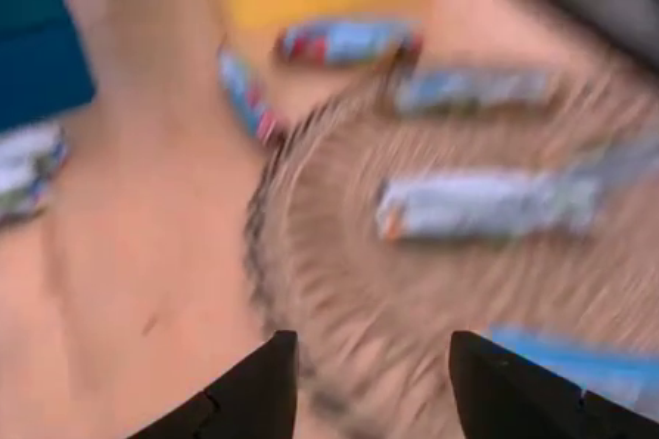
- the blurred basket at pixel (504, 280) lateral offset relative to the gripper (mm): right: 96
- approach-axis distance from the jaw tips to the blurred basket at pixel (504, 280) (mm): 174
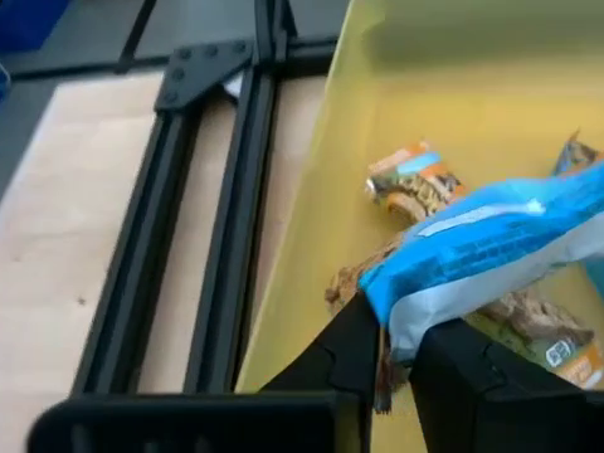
- the blue granola bar at pixel (515, 235) lateral offset relative to the gripper (mm): right: 29
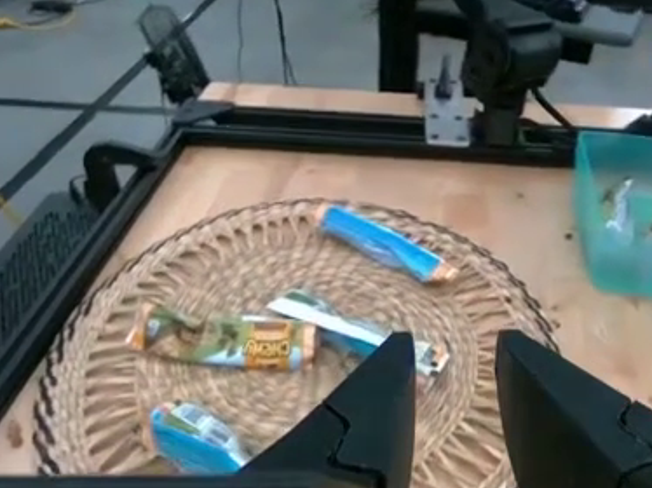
- the basket at pixel (98, 365) lateral offset relative to the gripper (mm): left: 227
